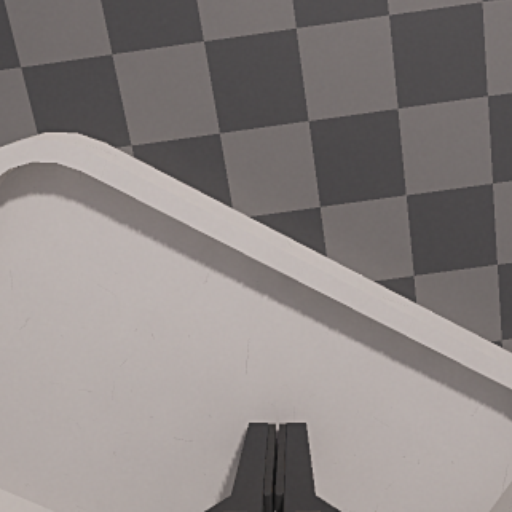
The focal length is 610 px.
From the jaws, how far left or right is pixel (413, 238)? No need to be exact.
Answer:
I'd say 4 cm right.
My hand camera: how far up or down to the tray at (184, 350) from my aim? No need to be exact.
Answer:
Nudge it 3 cm up.
Q: in the gripper frame, how should the end effector translate to align with pixel (260, 112)? No need to be exact.
Answer:
The move is 0 cm left and 9 cm up.
